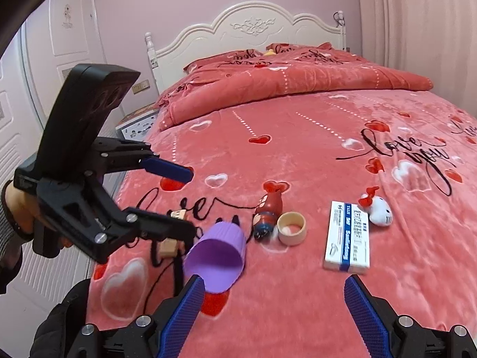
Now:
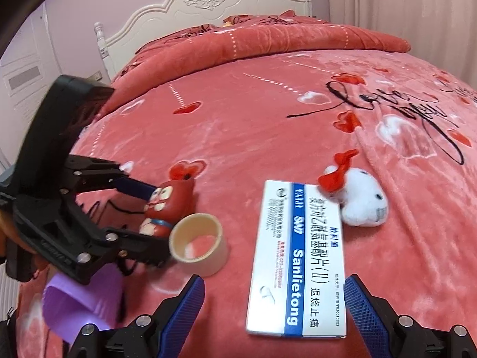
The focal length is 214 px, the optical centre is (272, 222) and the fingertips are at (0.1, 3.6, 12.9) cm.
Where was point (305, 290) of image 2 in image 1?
[351, 246]
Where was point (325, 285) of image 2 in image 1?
[360, 245]
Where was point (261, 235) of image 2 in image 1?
[331, 224]
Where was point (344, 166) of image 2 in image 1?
[371, 195]
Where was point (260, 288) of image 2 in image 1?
[331, 244]
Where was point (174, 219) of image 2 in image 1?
[277, 214]
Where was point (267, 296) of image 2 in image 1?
[334, 247]
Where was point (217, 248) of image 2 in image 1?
[304, 230]
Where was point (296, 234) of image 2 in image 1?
[347, 224]
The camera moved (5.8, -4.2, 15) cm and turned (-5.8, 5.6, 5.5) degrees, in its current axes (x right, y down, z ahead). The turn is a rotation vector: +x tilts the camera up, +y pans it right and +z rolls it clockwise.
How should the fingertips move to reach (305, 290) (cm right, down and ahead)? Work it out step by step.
Match in image 1: (351, 246)
Lens distortion: small
Without the rotation = (351, 246) rotated by (5.8, -5.6, -5.5) degrees = (329, 217)
Disparity in y = 217 - 290 = -73 px
Pixels from centre = 217 - 222 = -5 px
Depth = (focal length · move down - pixels from centre · move ahead) / disparity = (214 · (-4.2) - (-5) · 15) / (-73) = (-898.8 - (-75)) / (-73) = -823.8 / (-73) = 11.3 cm
Right of the camera = (x - centre x) · depth / focal length = (305 - 272) · 11.3 / 214 = 1.7 cm
Down from the camera = (y - centre y) · depth / focal length = (290 - 222) · 11.3 / 214 = 3.6 cm
Offset = (right, down, depth) - fingertips = (1.7, 3.6, 11.3) - (0.1, 3.6, 12.9) = (1.6, 0.0, -1.6) cm
Between the fingers? yes
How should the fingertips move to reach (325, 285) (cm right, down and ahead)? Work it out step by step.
Match in image 1: (360, 245)
Lens distortion: small
Without the rotation = (360, 245) rotated by (5.8, -5.6, -5.5) degrees = (337, 216)
Disparity in y = 216 - 285 = -69 px
Pixels from centre = 216 - 222 = -6 px
Depth = (focal length · move down - pixels from centre · move ahead) / disparity = (214 · (-4.2) - (-6) · 15) / (-69) = (-898.8 - (-90)) / (-69) = -808.8 / (-69) = 11.7 cm
Right of the camera ≈ 3.1 cm
Down from the camera ≈ 3.6 cm
Offset = (right, down, depth) - fingertips = (3.1, 3.6, 11.7) - (0.1, 3.6, 12.9) = (3.0, 0.0, -1.2) cm
Between the fingers? maybe
